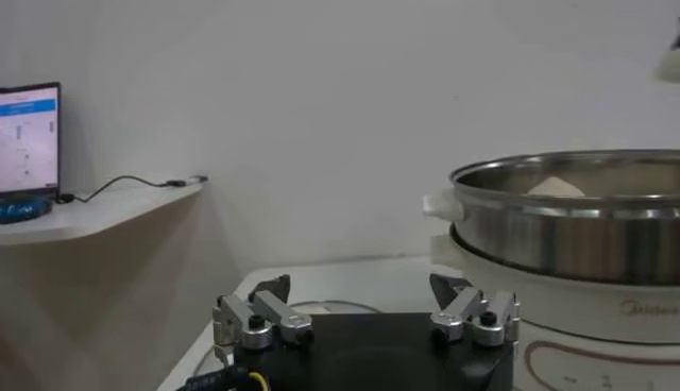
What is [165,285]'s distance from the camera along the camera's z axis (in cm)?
82.2

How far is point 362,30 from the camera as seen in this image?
676mm

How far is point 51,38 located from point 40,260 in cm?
50.9

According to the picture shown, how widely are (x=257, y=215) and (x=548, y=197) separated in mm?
604

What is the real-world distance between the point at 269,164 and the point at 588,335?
0.612m

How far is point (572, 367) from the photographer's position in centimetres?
30.6

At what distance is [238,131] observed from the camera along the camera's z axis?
73.8cm

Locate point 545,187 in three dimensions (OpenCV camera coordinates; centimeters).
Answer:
(26.0, -1.5, 44.7)

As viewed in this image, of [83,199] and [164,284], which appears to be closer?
[83,199]

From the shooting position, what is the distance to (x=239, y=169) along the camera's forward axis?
0.755 metres

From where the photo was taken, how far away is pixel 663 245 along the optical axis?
25.8 centimetres

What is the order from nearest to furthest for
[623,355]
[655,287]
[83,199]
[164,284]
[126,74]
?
1. [655,287]
2. [623,355]
3. [83,199]
4. [126,74]
5. [164,284]

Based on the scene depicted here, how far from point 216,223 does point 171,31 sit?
410 millimetres

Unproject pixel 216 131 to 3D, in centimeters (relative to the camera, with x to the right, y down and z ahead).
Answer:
(-27.1, -14.4, 74.2)

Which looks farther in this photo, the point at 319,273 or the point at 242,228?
the point at 242,228

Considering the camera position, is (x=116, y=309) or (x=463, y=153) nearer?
(x=463, y=153)

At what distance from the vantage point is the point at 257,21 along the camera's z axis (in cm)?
68.9

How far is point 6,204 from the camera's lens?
1.722ft

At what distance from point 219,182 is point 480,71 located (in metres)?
0.585

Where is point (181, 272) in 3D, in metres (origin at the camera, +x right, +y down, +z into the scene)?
(-0.379, 0.172, 0.812)

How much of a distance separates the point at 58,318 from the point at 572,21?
1312 millimetres

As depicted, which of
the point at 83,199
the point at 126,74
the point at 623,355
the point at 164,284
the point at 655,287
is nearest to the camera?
the point at 655,287

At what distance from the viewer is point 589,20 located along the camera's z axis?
64.0 cm
